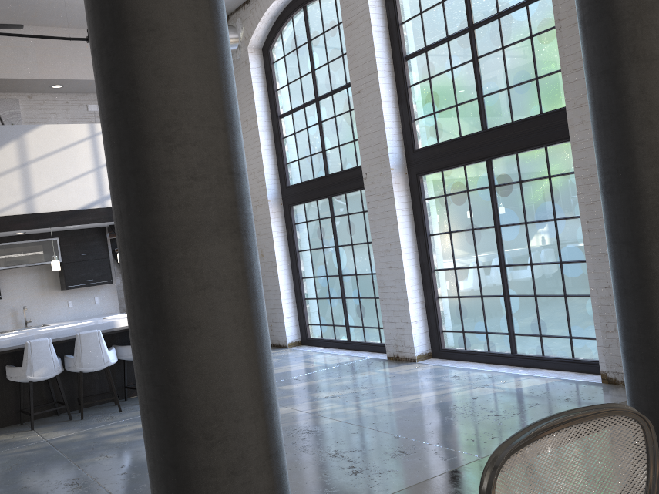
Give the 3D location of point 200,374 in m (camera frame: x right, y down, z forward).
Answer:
(-0.45, 0.44, 2.37)

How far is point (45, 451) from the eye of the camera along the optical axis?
6.18 metres

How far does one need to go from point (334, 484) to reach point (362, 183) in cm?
525

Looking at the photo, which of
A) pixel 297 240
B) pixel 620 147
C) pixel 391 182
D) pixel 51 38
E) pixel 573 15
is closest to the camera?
pixel 620 147

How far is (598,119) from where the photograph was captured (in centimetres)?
431

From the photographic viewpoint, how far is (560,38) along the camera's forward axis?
6.08 metres

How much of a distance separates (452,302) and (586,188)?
243 cm

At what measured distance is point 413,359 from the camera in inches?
323

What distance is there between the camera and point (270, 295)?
10.9 m

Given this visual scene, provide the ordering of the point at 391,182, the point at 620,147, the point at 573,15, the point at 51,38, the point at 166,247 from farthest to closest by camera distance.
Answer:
the point at 51,38, the point at 391,182, the point at 573,15, the point at 620,147, the point at 166,247

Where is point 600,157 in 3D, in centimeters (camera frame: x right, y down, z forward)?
(170, -56, 434)

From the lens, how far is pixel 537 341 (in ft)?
23.2

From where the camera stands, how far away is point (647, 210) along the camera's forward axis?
413 centimetres

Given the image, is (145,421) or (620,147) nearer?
(145,421)

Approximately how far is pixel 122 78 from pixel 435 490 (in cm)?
299

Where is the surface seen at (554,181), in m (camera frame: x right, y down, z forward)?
(2.17, -0.63, 6.68)

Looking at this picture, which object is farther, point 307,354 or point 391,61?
point 307,354

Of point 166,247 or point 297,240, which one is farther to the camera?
point 297,240

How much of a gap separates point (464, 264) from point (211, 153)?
5736mm

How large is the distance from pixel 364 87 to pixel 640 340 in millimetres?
5095

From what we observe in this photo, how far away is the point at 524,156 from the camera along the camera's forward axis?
6942 mm

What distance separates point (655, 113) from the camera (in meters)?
4.10

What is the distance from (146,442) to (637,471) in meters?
1.64
